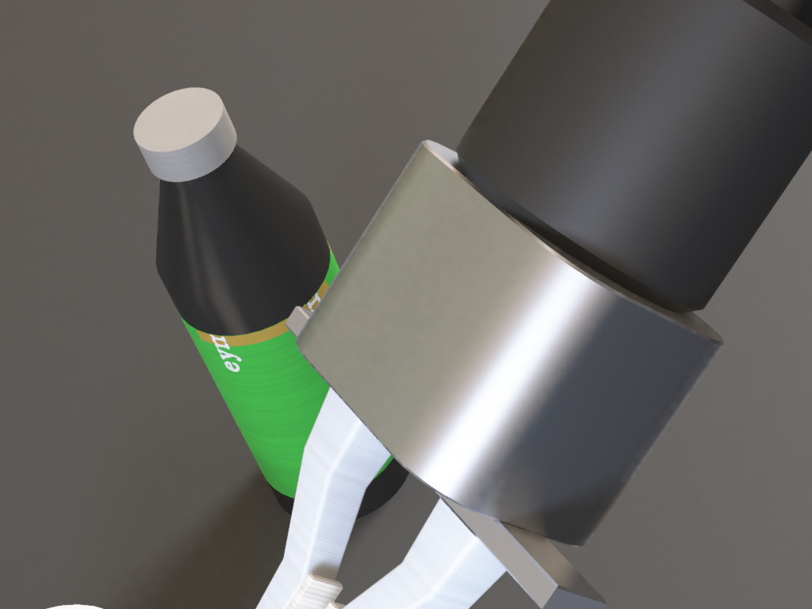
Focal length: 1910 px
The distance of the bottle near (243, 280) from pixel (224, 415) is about 15.3 cm.
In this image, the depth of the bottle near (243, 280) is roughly 61.9 cm.
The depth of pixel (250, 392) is 65.6 cm.
